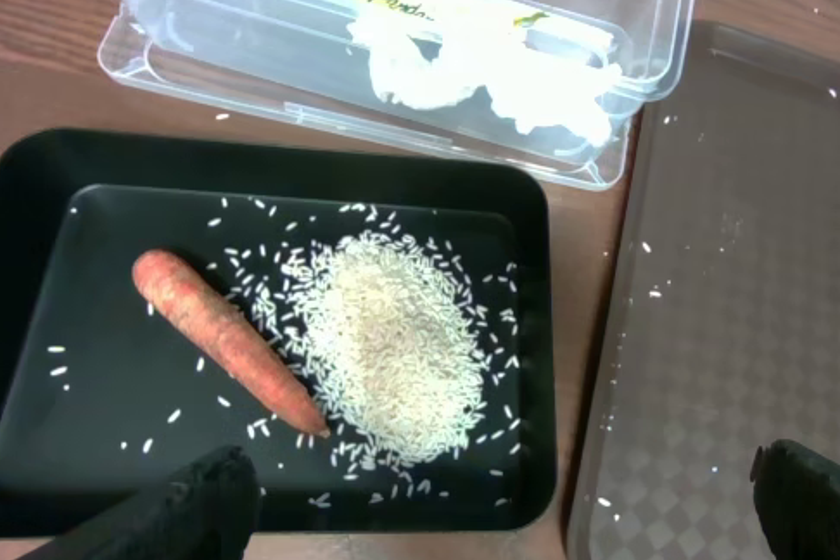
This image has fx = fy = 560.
The black tray near 14,256 lies to the gripper's left.
Along the tool axis, the black tray near 14,256 sits beyond the tool tip by 17.7 centimetres.
